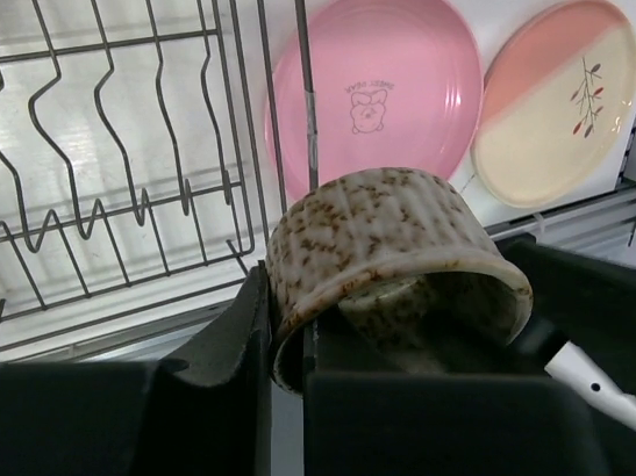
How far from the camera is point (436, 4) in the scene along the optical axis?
0.341 m

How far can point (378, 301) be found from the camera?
0.536ft

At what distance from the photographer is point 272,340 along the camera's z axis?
0.291 feet

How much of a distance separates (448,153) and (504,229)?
0.520ft

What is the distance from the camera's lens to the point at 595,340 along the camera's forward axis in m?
0.137

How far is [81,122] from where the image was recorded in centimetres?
30.5

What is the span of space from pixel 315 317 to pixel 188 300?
32.5cm

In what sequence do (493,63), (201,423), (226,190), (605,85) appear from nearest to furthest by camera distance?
(201,423) < (226,190) < (493,63) < (605,85)

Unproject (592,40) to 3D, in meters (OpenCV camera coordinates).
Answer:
(0.269, -0.195, 0.439)

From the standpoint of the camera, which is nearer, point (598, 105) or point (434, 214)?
point (434, 214)

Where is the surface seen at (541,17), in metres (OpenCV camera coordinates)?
(0.201, -0.198, 0.402)

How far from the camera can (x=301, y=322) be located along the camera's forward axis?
0.100 meters

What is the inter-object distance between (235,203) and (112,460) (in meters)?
0.354

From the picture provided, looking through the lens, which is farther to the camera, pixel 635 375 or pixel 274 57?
pixel 274 57

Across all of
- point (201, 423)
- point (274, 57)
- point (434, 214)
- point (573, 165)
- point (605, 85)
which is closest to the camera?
point (201, 423)

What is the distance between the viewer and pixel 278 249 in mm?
125

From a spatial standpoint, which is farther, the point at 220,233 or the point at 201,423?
the point at 220,233

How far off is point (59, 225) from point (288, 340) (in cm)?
30.3

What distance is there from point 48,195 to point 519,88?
1.369 ft

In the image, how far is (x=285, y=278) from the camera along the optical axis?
11.5 centimetres

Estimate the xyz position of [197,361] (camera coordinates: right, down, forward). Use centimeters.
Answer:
(-2.0, 2.1, 7.6)

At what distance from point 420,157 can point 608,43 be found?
0.761ft

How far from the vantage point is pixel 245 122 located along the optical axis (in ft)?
1.143
